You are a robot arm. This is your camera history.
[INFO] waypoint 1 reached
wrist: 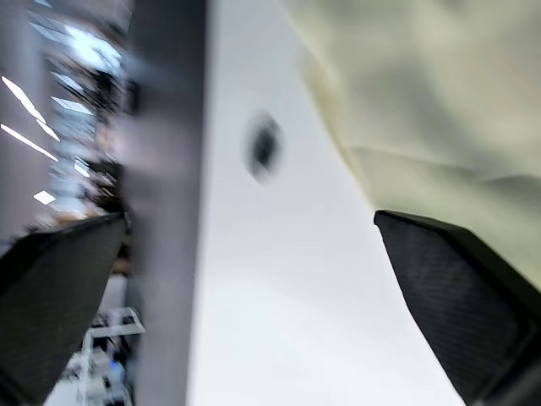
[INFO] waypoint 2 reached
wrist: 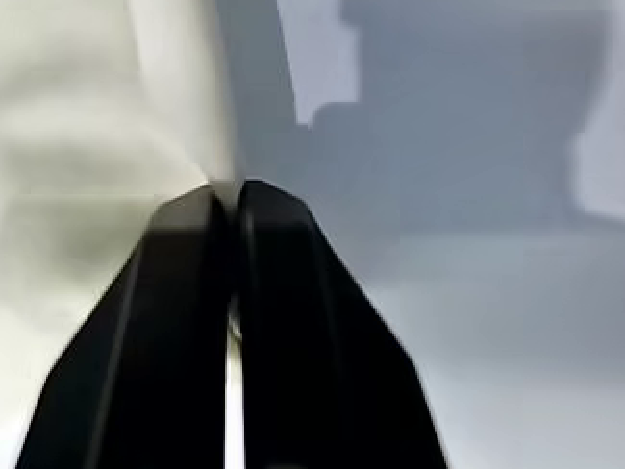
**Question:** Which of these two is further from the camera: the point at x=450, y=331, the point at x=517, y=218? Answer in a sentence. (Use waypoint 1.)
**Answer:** The farther one is the point at x=517, y=218.

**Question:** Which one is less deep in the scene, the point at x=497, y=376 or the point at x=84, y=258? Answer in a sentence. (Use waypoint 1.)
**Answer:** The point at x=497, y=376 is closer to the camera.

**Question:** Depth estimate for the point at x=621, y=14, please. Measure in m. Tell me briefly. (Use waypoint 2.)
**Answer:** Depth: 0.106 meters.

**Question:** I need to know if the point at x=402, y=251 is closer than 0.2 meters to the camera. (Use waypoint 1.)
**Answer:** yes

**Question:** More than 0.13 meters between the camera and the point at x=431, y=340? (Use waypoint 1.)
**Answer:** no

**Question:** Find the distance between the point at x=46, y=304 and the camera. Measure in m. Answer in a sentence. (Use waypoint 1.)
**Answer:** It's about 0.058 meters away.

